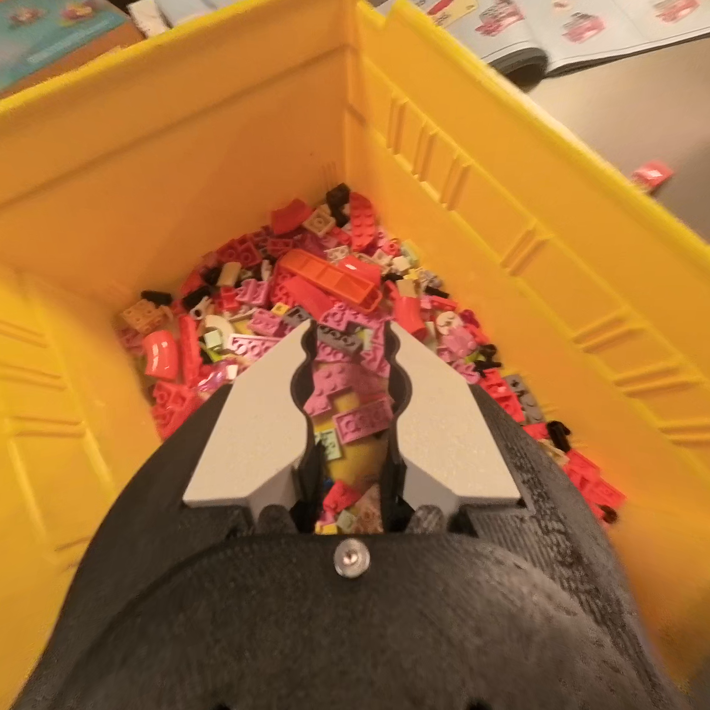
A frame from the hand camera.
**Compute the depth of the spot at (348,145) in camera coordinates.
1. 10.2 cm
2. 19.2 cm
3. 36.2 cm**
2

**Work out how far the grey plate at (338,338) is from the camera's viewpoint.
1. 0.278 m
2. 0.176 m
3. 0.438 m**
2

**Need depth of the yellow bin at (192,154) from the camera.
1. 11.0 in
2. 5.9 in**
2

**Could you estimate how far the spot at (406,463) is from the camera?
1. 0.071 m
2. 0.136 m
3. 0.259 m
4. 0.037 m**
1

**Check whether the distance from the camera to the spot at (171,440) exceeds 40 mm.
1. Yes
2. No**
1

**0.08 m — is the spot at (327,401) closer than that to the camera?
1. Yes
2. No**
2

